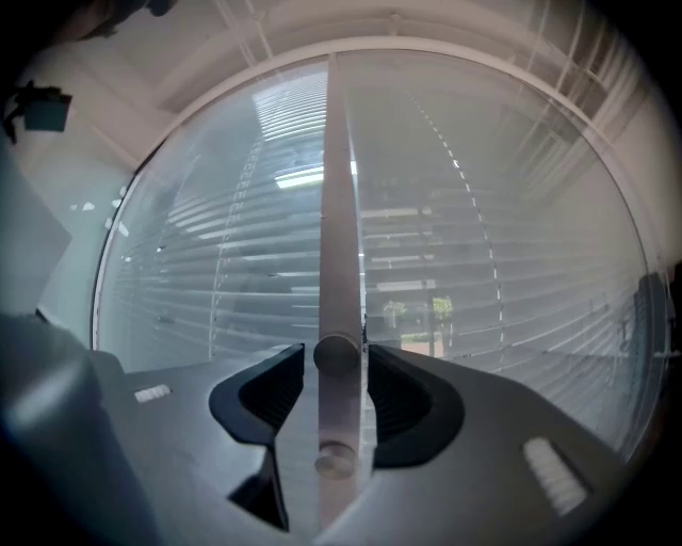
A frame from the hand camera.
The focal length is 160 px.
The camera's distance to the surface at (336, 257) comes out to 11.3cm.
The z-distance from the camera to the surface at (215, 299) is 18.4cm.
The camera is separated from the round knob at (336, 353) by 9.9cm.
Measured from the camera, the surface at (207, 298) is 18.5cm away.
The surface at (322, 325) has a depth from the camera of 10.4cm.
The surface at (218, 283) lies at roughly 19.0cm from the camera.
